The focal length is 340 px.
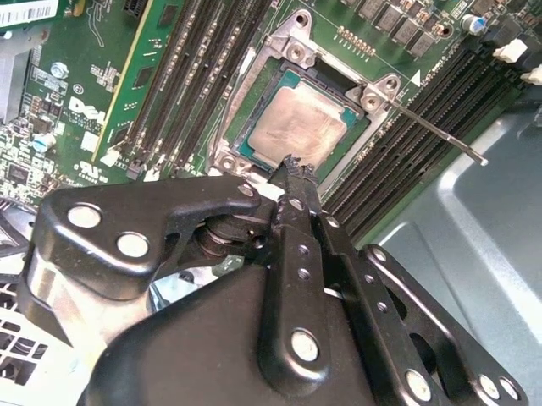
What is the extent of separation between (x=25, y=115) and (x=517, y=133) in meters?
0.27

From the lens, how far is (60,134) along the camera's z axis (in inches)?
7.50

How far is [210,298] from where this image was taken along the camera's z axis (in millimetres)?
69

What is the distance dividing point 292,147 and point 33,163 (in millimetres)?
157

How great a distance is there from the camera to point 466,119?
7.21 inches

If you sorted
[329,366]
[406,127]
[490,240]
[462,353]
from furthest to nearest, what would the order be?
[406,127] → [490,240] → [462,353] → [329,366]

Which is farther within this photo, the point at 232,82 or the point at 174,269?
the point at 232,82

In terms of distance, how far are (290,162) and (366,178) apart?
0.212 feet

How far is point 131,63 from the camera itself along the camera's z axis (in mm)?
138

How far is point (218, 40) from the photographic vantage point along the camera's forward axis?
0.525ft

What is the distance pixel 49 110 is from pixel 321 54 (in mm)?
148

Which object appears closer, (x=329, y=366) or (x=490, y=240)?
(x=329, y=366)

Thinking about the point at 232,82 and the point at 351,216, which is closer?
the point at 232,82

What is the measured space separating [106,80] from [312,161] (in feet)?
0.39

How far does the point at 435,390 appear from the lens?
0.07 m

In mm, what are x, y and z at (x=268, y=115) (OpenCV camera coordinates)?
(-1, -45, 176)

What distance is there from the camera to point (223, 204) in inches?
3.90

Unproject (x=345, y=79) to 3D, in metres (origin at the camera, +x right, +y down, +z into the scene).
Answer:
(0.039, -0.062, 0.170)

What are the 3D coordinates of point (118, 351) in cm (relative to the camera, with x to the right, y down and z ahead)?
(-2.4, 2.4, 5.3)

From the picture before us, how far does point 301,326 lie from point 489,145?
0.18 meters

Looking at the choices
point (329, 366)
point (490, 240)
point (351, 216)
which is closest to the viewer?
point (329, 366)

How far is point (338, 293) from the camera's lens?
9.3 centimetres

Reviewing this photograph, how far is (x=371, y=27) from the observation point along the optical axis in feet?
0.52
